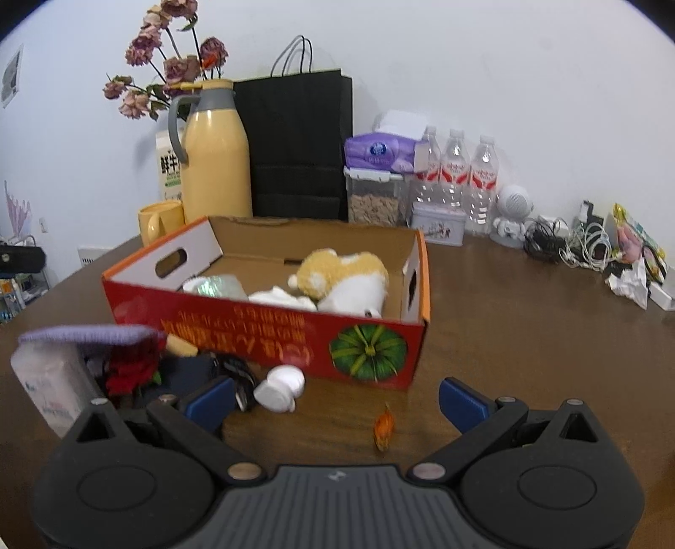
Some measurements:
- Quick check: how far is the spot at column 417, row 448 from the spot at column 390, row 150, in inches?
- 18.7 inches
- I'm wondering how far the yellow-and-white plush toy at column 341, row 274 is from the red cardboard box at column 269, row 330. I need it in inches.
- 4.5 inches
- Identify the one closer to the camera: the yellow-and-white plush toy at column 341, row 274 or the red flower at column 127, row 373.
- the red flower
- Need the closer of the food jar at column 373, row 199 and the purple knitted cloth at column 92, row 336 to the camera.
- the purple knitted cloth
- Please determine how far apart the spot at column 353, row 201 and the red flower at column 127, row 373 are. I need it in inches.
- 19.7 inches
